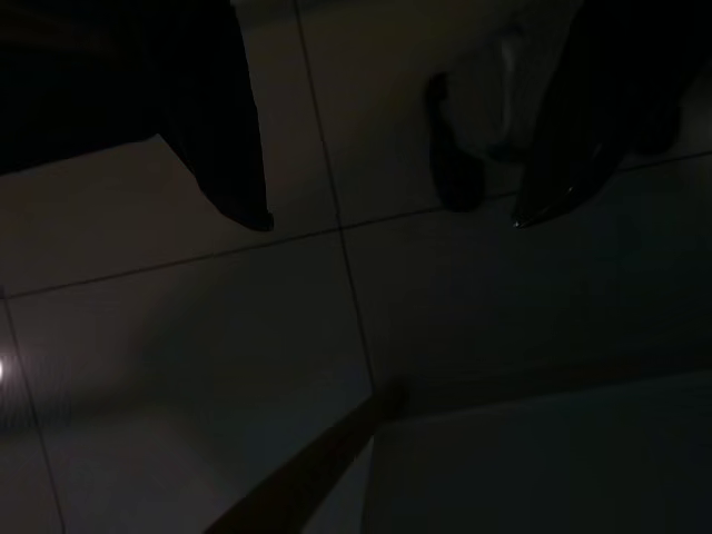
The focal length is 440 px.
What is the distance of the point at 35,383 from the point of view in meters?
0.816

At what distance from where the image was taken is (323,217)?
689mm

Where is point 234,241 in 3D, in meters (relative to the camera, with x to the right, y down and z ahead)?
(-0.199, -0.054, 0.717)

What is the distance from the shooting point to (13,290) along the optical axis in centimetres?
80.8

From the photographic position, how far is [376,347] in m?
0.698

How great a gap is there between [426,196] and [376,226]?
8.8 cm

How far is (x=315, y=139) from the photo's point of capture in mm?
677

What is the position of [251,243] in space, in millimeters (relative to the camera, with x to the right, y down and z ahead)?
(-169, -52, 711)

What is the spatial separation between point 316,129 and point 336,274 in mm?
225

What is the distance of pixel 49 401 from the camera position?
0.816 metres

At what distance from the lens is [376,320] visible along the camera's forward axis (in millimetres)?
694

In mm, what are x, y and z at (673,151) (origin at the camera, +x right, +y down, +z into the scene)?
(444, -173, 610)

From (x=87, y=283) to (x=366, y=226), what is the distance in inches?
20.36

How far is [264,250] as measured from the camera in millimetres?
710

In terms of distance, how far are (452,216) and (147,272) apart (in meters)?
0.522

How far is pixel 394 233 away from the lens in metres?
0.677

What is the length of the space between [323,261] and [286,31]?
35.6cm

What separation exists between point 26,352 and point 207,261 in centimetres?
41.3
